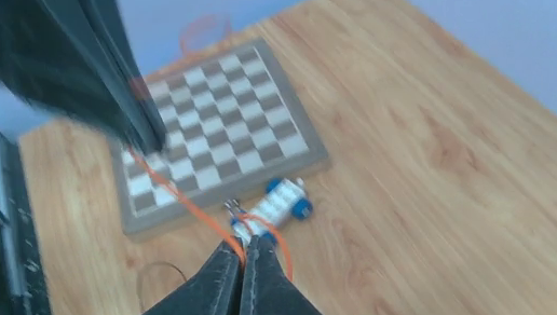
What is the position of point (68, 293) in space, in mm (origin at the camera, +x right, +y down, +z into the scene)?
(-274, 178, 579)

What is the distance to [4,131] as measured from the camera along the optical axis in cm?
81.9

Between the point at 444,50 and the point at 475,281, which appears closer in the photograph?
the point at 475,281

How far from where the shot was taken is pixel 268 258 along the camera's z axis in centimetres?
11.8

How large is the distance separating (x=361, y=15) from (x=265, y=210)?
0.427 m

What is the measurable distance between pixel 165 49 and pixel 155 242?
15.66 inches

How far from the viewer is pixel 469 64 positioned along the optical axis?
2.337 ft

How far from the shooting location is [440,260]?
53.2 centimetres

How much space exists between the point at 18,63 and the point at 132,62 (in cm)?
5.5

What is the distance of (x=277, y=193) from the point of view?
589mm

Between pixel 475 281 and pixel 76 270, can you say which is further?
pixel 76 270

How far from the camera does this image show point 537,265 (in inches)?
20.09

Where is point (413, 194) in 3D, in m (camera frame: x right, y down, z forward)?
(0.170, 0.048, 0.590)

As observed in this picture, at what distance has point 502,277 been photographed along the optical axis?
50.8 cm

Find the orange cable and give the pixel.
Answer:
(185,201)

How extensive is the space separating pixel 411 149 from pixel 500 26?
210mm

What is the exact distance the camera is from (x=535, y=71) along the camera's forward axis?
631mm

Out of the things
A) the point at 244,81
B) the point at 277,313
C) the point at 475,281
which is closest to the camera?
the point at 277,313
